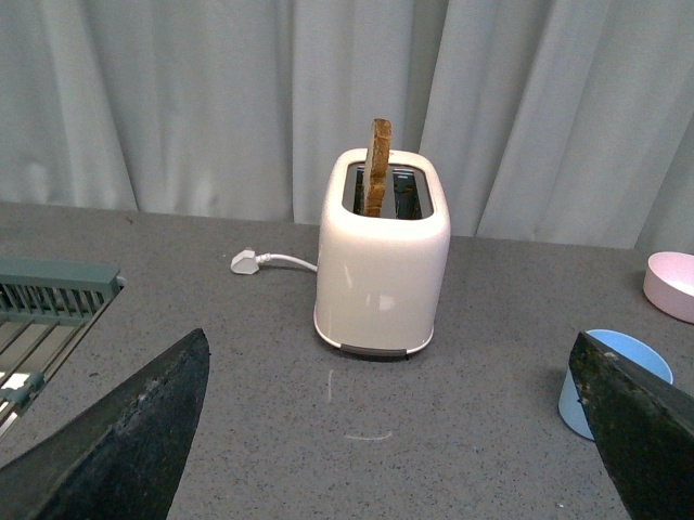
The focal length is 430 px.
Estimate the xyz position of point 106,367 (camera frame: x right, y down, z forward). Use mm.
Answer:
(-251, 106, 451)

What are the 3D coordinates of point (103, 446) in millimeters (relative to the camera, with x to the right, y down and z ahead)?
(-36, 27, 64)

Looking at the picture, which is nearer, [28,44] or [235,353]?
[235,353]

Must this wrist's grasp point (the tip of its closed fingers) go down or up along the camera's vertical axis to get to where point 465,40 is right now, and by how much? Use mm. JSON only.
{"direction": "up", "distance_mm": 306}

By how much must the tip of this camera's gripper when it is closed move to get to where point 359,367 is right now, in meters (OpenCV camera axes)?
(0.004, 0.091, 0.365)

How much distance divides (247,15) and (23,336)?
0.510m

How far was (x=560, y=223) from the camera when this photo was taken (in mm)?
697

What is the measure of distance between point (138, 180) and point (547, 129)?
641 millimetres

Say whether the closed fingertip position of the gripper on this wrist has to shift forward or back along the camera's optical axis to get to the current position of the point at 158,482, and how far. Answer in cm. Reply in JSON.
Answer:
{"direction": "back", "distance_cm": 2.3}

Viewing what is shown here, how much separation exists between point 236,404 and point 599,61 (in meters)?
0.614

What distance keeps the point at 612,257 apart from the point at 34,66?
0.931 meters

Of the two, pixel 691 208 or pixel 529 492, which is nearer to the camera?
pixel 529 492

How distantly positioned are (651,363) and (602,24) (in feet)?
1.356

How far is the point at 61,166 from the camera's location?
709 millimetres

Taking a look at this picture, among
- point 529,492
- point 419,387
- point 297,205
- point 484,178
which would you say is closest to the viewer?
point 529,492

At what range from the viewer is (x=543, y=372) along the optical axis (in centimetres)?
47.4

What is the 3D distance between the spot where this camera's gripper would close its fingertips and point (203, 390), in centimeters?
4.4

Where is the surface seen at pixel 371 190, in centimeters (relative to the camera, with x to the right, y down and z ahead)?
(2.3, -7.0, 39.7)

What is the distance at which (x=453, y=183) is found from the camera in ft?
2.188

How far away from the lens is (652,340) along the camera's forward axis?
0.529 meters

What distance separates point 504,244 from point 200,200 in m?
0.516

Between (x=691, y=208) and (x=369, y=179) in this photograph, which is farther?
(x=691, y=208)

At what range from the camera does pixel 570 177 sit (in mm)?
654

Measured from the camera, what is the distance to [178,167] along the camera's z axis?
0.701 m

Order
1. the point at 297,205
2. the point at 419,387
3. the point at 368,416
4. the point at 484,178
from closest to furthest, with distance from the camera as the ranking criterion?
the point at 368,416 < the point at 419,387 < the point at 484,178 < the point at 297,205

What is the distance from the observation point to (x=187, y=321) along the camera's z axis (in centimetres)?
51.7

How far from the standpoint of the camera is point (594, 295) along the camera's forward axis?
1.990 feet
